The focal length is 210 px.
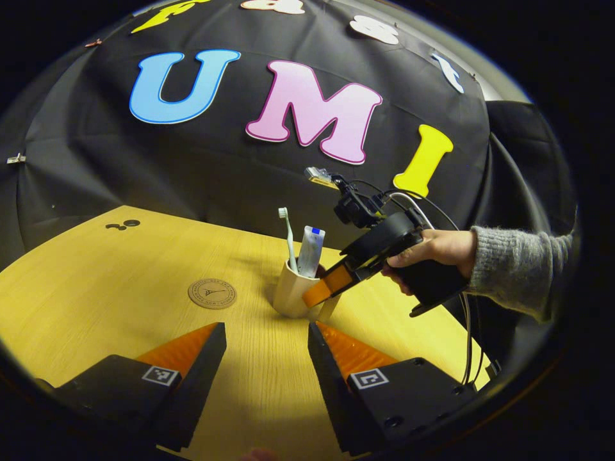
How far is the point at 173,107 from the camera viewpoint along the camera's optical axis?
1.214ft

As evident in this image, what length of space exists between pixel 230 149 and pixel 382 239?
1.581ft

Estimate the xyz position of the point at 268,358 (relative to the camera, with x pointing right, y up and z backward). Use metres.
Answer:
(-0.045, -0.203, -0.232)

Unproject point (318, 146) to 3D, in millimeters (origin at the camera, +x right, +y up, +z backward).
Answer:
(40, 269, -537)

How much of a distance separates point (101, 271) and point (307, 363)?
415 millimetres

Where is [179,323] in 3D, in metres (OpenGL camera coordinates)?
(-0.182, -0.158, -0.230)

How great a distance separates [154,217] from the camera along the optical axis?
528 millimetres

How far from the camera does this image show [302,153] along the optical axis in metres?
0.541

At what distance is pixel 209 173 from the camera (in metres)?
0.525

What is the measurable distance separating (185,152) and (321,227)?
0.506 m

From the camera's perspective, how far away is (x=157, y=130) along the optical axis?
0.396 meters

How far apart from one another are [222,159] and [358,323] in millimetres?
574

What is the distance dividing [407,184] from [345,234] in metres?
0.301

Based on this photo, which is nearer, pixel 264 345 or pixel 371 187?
pixel 264 345

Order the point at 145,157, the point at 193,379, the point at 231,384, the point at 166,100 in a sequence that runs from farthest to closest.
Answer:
the point at 145,157 > the point at 166,100 > the point at 231,384 > the point at 193,379

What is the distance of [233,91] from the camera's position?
1.315ft

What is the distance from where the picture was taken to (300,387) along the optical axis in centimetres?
19.5

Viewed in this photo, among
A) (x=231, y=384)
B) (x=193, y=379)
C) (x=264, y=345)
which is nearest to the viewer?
(x=193, y=379)

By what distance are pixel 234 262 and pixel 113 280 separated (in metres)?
0.284

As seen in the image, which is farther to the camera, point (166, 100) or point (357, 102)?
point (357, 102)

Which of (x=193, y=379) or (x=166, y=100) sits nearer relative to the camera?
(x=193, y=379)

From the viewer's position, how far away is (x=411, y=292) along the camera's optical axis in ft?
0.764

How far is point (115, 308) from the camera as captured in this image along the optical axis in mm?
185
